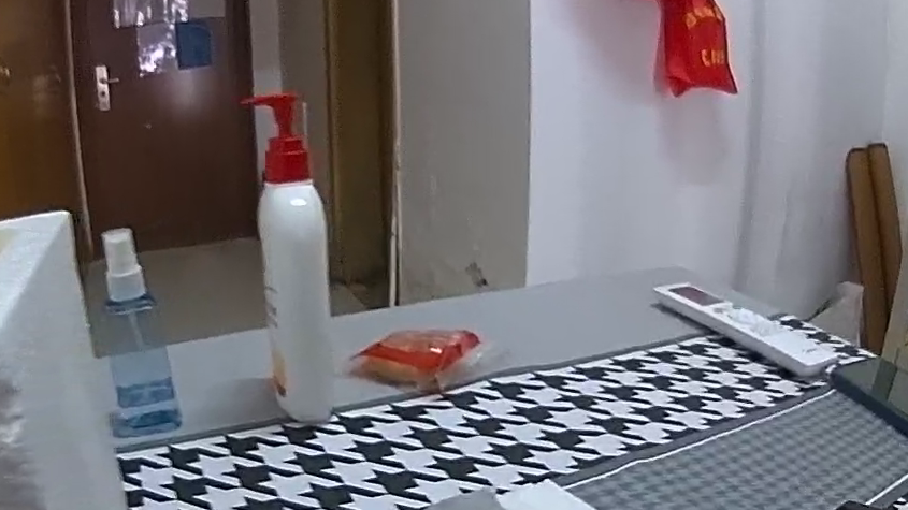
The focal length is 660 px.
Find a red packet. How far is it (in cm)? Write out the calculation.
Position in the image: (418, 351)
Edge pixels: (352, 360), (469, 360)
Size in pixels = 469 - 352 = 117 px
Actual size: about 8.2 cm
Depth = focal length * actual size / size in pixels = 660 * 8.2 / 117 = 46.3 cm
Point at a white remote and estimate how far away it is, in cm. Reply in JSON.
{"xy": [744, 322], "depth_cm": 49.5}
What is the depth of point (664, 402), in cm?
41.8
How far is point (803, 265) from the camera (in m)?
1.853
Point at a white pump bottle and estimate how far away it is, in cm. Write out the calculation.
Position in the image: (292, 293)
Edge pixels: (281, 94), (309, 421)
Size in pixels = sqrt((309 - 281)^2 + (421 - 94)^2) = 328 px
Actual size: about 19.9 cm
Depth = focal length * actual size / size in pixels = 660 * 19.9 / 328 = 40.0 cm
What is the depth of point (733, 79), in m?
1.406
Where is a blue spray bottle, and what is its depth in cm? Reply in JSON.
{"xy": [139, 346], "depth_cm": 39.1}
